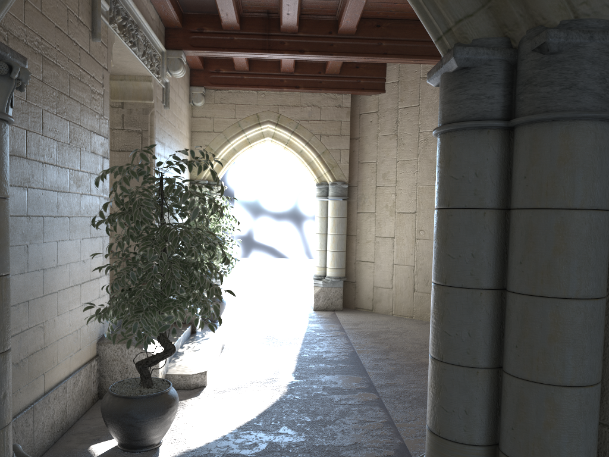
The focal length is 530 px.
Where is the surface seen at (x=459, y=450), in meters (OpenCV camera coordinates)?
(0.46, 0.59, 1.57)

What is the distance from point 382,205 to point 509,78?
5.58 m

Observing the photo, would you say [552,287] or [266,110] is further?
[266,110]

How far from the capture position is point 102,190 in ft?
11.8

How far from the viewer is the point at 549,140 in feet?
4.49

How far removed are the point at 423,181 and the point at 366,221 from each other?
1006mm

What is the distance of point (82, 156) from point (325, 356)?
270cm

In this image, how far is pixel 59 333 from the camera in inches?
115

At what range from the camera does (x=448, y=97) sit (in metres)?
1.56

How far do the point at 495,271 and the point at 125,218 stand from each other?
1754 millimetres

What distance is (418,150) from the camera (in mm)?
6652

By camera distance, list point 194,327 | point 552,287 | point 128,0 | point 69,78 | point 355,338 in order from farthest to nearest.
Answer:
point 355,338, point 194,327, point 128,0, point 69,78, point 552,287

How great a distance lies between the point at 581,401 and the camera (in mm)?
1387

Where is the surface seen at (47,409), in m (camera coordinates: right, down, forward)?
(-1.34, 0.82, 2.75)

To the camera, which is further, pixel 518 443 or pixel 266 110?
pixel 266 110

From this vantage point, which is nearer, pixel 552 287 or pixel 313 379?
pixel 552 287

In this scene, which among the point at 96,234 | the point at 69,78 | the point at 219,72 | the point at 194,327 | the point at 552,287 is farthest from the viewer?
the point at 219,72

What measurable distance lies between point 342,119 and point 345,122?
0.20 feet

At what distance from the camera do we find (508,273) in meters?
1.49

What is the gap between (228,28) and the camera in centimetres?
534

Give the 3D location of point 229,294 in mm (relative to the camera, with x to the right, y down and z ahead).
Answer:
(-1208, 676, 8529)

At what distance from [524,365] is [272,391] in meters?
2.62

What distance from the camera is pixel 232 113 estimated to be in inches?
276
